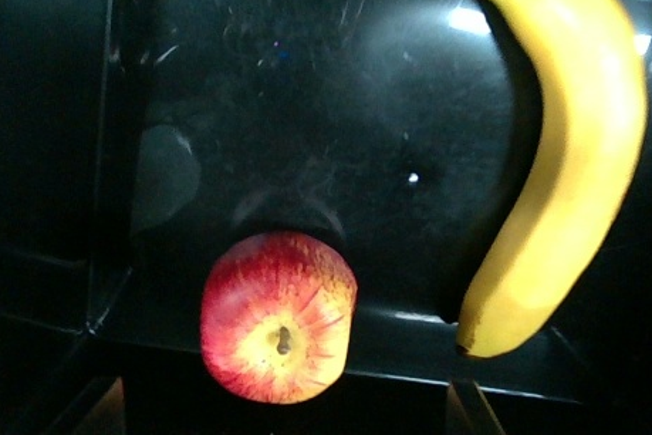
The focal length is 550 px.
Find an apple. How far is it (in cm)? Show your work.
Pixel: (279, 316)
Endpoints: (262, 403), (289, 232)
Size in the image = √((289 − 262)² + (403 − 232)²) = 173 px
Real size ≈ 7.3 cm
Distance = focal length × real size ÷ size in the image = 550 × 7.3 ÷ 173 = 23.2 cm
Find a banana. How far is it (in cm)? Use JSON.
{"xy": [564, 138], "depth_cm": 23.5}
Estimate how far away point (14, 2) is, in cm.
17.2
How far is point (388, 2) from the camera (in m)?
0.246
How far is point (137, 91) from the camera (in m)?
0.253
